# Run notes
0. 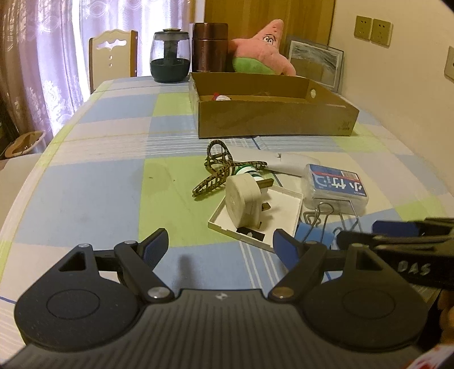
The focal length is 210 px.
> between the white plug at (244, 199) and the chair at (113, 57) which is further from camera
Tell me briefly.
The chair, by depth.
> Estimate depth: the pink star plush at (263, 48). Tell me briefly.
53.8 centimetres or so.
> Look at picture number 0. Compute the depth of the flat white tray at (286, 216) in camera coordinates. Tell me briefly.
Around 22.7 centimetres.
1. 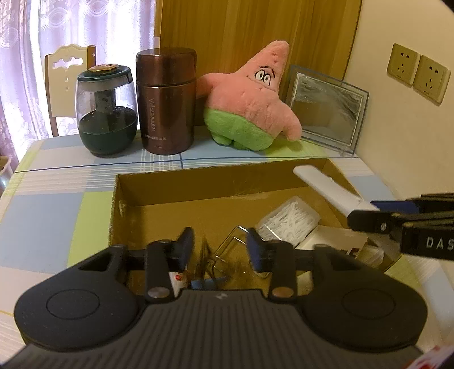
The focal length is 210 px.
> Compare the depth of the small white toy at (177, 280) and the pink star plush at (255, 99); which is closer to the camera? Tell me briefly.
The small white toy is closer to the camera.
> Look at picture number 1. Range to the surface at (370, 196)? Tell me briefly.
I'd estimate 37.2 centimetres.
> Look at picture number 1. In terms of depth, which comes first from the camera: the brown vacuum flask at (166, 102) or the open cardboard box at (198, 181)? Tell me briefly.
The open cardboard box, by the look of it.
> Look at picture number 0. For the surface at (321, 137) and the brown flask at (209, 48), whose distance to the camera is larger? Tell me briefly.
The brown flask at (209, 48) is further.
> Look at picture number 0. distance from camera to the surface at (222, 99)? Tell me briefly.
That's 36.3 centimetres.
